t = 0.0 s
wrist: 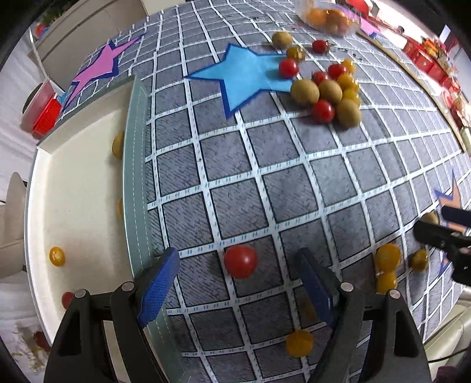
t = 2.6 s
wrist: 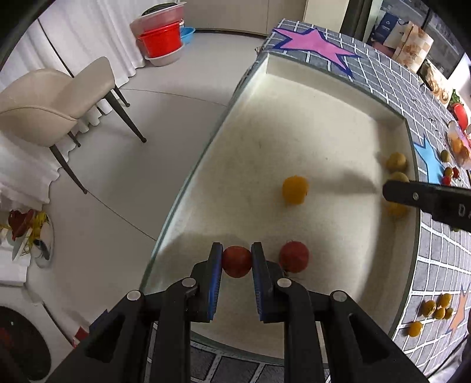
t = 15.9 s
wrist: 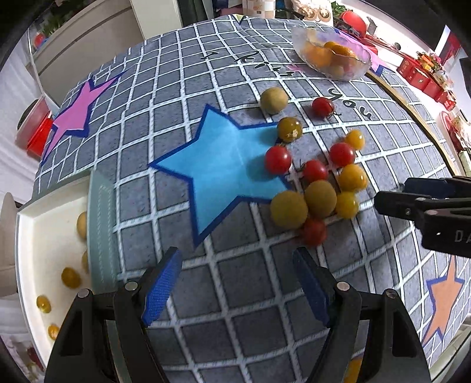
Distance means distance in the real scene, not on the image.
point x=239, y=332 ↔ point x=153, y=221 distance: 0.108 m.
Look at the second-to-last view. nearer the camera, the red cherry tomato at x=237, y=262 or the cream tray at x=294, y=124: The red cherry tomato.
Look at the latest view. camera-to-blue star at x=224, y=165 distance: 0.147 m.
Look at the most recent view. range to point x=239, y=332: 0.106 m.
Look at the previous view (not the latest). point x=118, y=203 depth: 0.733 m.
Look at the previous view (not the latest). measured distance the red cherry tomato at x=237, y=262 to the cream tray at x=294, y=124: 0.146 m.
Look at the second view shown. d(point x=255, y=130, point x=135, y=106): 1.138 m.
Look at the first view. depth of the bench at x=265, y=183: 0.130 m.
